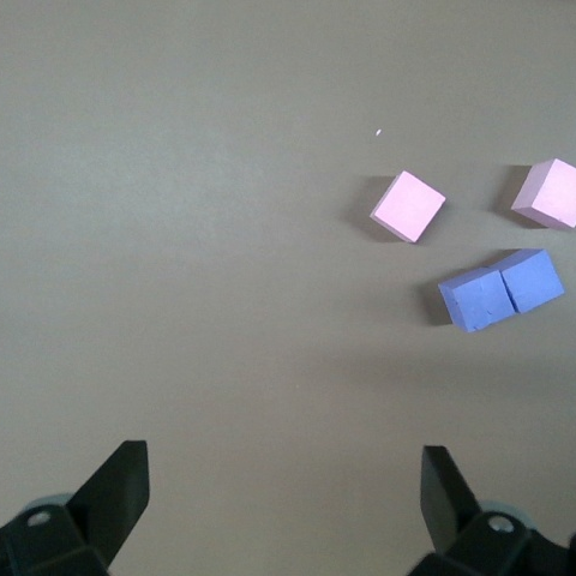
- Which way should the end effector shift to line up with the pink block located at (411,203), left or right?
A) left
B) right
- B) right
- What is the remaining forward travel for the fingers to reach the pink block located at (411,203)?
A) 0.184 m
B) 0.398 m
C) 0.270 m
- B) 0.398 m
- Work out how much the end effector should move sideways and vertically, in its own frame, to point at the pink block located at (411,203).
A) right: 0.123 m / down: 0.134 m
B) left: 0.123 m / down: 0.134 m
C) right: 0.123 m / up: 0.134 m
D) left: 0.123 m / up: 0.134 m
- C) right: 0.123 m / up: 0.134 m
